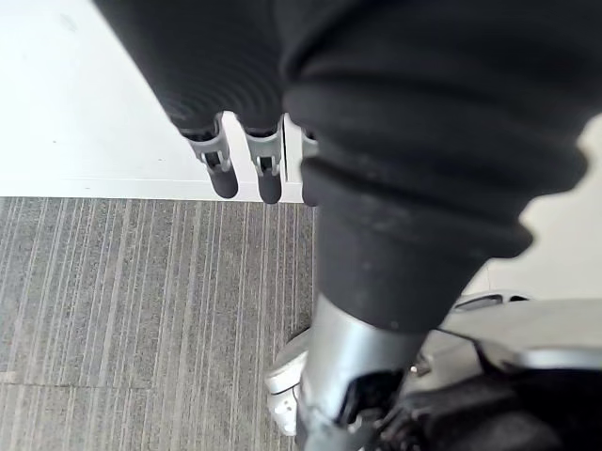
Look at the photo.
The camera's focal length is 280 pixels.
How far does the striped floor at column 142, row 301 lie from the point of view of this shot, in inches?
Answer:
Somewhere near 22.5 inches.
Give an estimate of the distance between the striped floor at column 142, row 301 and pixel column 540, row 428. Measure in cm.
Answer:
It's about 63.6 centimeters.
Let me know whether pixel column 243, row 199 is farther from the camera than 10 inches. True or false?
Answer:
True
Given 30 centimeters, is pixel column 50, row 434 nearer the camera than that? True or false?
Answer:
False
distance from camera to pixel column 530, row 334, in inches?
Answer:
Roughly 4.3 inches from the viewpoint.
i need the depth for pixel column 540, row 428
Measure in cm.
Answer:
I'd say 8.9 centimeters.
